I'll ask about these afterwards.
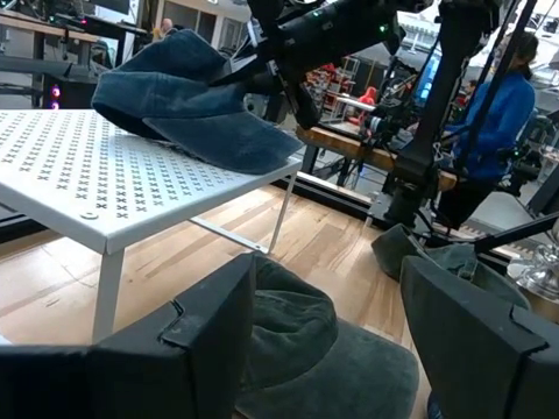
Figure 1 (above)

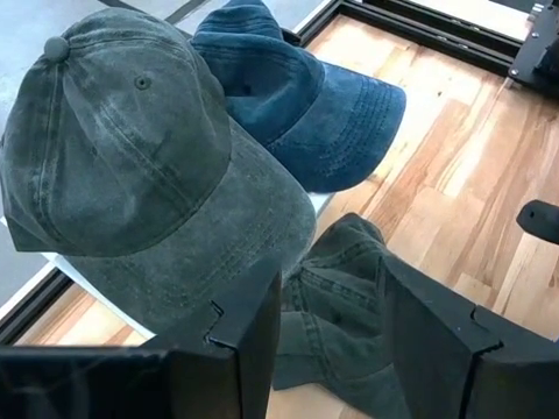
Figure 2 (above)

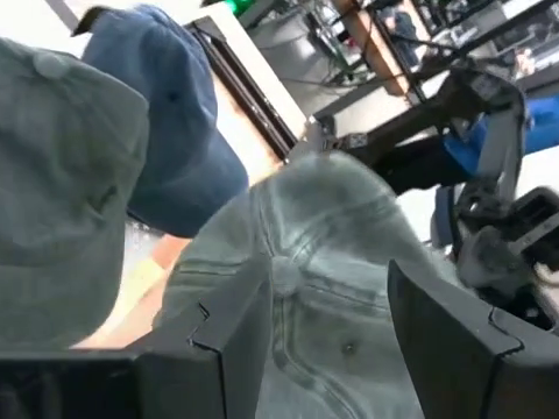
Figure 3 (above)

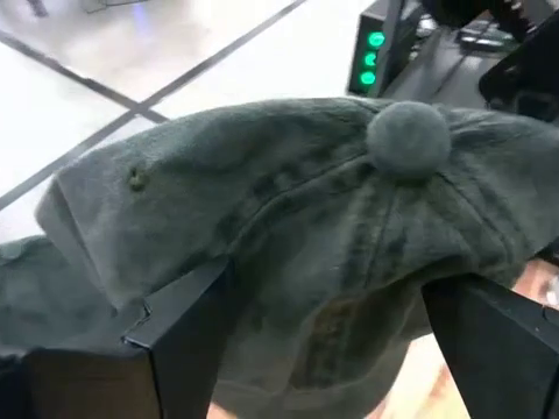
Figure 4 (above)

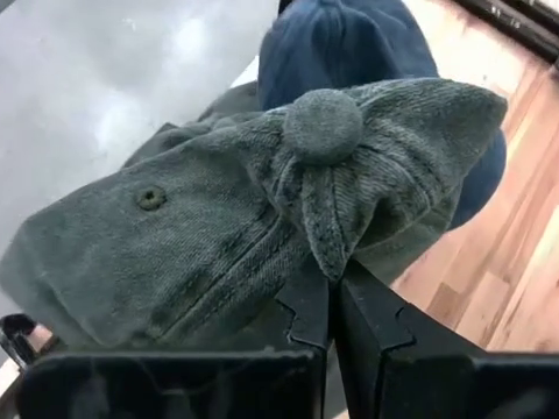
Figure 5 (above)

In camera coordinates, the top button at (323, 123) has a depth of 94 mm.
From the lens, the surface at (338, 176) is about 94 mm away.
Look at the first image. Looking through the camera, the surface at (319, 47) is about 398 mm away.
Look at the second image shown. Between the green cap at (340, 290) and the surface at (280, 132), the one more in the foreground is the surface at (280, 132).
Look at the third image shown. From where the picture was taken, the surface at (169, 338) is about 62 mm away.
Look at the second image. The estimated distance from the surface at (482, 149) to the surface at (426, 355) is 523 mm.
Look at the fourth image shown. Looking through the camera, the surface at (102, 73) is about 2387 mm away.
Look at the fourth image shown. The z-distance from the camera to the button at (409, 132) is 87 mm.
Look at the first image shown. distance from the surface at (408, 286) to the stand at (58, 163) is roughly 259 mm
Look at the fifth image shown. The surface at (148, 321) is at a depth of 107 mm.
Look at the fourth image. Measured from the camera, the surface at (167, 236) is 100 mm away.
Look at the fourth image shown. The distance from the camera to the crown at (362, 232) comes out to 89 mm.
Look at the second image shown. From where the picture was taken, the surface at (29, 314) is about 406 mm away.
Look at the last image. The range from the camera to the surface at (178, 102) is 1425 mm.
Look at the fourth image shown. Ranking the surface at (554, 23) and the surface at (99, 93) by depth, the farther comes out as the surface at (99, 93).
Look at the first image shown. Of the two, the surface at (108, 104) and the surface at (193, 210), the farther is the surface at (108, 104).
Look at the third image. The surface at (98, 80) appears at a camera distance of 251 mm.
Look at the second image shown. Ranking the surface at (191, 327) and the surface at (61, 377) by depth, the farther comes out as the surface at (191, 327).
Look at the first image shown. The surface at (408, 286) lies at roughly 98 mm from the camera.
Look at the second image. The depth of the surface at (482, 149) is 515 mm.
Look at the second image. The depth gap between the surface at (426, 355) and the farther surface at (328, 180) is 242 mm.
